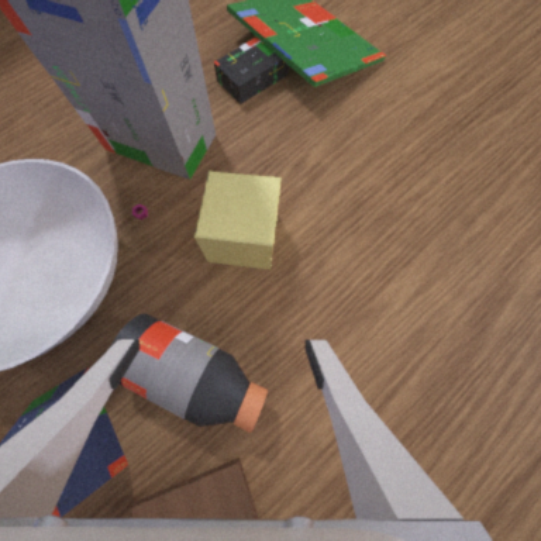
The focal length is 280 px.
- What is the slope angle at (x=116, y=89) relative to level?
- 90°
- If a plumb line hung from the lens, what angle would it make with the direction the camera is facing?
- 18°
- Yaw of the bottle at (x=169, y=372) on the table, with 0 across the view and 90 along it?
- 23°
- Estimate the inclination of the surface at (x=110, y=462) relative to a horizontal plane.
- 90°
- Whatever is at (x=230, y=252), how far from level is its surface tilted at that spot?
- 90°
